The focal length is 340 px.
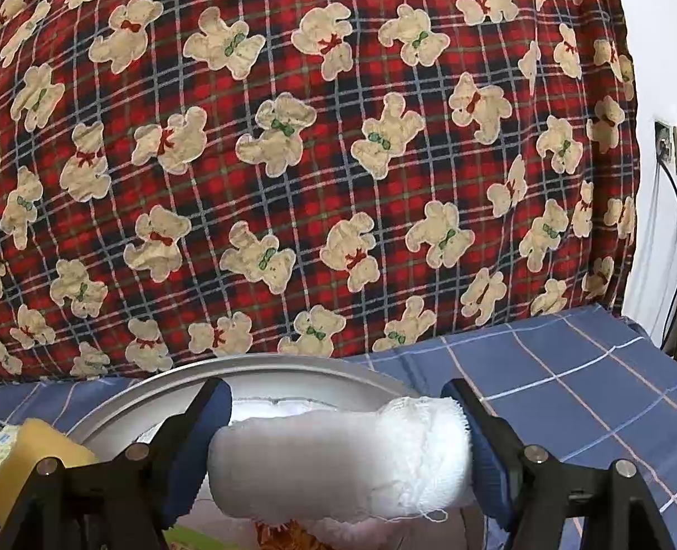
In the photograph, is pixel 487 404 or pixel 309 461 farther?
pixel 487 404

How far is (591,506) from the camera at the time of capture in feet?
0.171

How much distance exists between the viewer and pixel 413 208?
0.336m

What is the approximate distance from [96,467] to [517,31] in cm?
46.1

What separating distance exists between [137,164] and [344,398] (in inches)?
10.72

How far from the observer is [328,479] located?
0.254 ft

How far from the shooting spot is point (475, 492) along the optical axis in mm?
75

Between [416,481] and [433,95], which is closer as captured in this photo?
[416,481]

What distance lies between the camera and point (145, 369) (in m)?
0.343

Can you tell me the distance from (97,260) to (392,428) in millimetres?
326

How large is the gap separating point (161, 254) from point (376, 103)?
251 millimetres

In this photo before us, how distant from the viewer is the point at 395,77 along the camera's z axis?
291 millimetres

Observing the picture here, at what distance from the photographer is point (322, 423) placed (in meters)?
0.089

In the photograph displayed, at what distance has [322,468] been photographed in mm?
79

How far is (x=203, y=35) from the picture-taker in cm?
23.4

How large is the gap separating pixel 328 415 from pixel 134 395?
0.696 feet

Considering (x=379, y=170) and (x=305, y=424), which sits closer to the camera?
(x=305, y=424)

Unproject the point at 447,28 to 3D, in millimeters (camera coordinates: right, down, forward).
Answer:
(113, -258, 276)

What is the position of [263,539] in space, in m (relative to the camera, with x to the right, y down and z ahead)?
(-0.038, 0.134, 0.133)

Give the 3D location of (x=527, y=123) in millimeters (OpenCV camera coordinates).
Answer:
(209, -171, 312)

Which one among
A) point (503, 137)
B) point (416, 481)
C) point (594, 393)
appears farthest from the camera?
point (503, 137)

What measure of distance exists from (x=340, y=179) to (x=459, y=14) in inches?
9.14

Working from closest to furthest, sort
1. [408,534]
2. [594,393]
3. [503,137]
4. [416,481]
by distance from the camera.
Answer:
[416,481]
[408,534]
[594,393]
[503,137]
